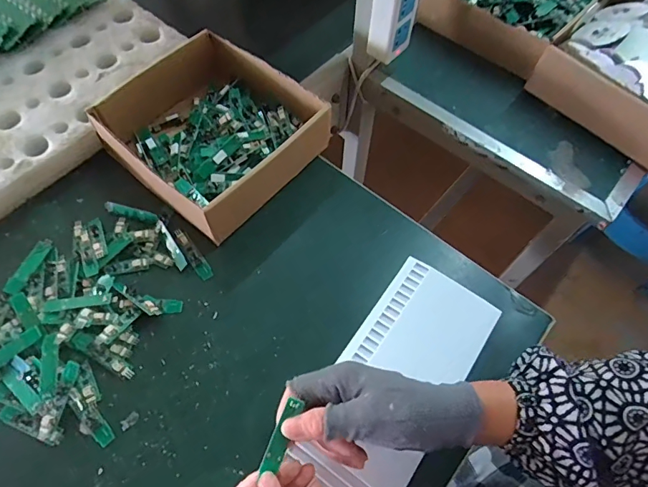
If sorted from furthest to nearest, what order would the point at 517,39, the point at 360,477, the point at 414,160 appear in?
the point at 414,160, the point at 517,39, the point at 360,477

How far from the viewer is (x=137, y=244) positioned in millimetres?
474

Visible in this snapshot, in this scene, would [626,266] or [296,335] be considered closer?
[296,335]

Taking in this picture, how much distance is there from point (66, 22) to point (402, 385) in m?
0.646

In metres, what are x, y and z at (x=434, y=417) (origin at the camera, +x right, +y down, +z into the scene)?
(0.079, 0.126, 0.314)

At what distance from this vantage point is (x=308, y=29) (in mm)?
748

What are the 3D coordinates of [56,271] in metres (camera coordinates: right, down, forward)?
(-0.283, 0.029, 0.459)

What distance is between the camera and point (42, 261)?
46.1 centimetres

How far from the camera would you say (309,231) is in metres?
0.492

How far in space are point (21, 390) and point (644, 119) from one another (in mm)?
711

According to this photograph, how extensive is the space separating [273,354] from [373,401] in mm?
138

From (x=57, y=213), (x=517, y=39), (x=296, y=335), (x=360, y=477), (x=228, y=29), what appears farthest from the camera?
(x=228, y=29)

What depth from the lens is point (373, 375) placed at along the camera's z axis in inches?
13.44

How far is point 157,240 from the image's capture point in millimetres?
478

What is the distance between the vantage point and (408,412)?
0.313 m

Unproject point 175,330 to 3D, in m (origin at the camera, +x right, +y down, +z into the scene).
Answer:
(-0.150, 0.088, 0.438)

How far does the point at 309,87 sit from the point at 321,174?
0.624 ft

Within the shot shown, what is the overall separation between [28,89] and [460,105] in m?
0.553

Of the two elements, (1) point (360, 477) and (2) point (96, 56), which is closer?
(1) point (360, 477)

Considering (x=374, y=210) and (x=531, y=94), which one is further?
(x=531, y=94)

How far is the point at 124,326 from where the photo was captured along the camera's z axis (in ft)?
1.392

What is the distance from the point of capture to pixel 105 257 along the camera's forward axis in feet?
1.519
